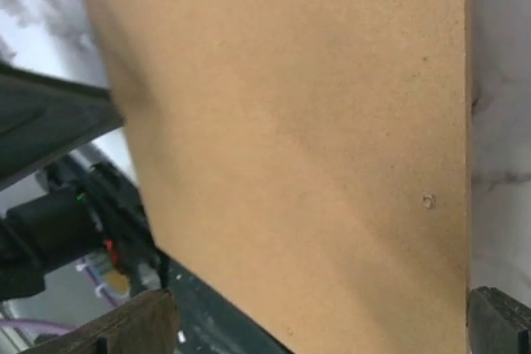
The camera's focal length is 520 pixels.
**How far do the fingertips need to slide left or right to match up with the brown board seen at (287, 51) in centimeters? Use a full sentence.**
The off-center distance of the brown board seen at (287, 51) from the gripper centerline is 1.2 cm left.

**Would the hand remain short of the brown board seen at (287, 51) following a 20 cm forward move along its axis?**
no

